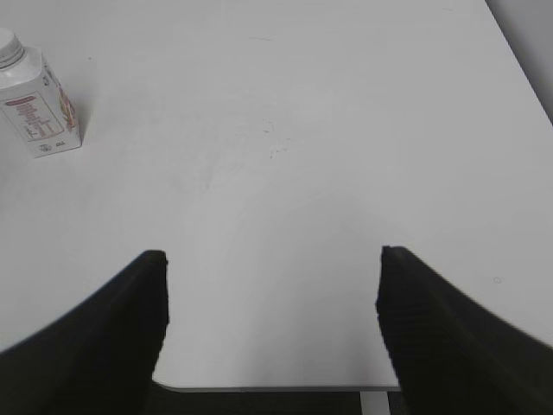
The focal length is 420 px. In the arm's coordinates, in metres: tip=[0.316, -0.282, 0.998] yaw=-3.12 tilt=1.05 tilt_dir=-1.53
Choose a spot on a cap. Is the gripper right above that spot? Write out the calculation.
Cap: at (9, 48)
Where the gripper would land: (277, 413)
Offset right in the picture ≈ -0.225 m
Offset up in the picture ≈ 0.268 m
Picture right, in the arm's axes = (cos(yaw), sin(yaw)) = (cos(-3.12), sin(-3.12)) = (-1.000, -0.022)
Picture up, in the arm's axes = (-sin(yaw), cos(yaw)) = (0.022, -1.000)
Move = offset right × picture right + offset up × picture up = -0.225 × (-1.000, -0.022) + 0.268 × (0.022, -1.000) = (0.231, -0.263) m
Target = tip + move = (0.316, -0.282) + (0.231, -0.263) = (0.547, -0.545) m
Distance to move = √(0.231² + (-0.263)²) = 0.350 m
Lined up (within 0.02 m)? 0.350 ≥ 0.02, so no
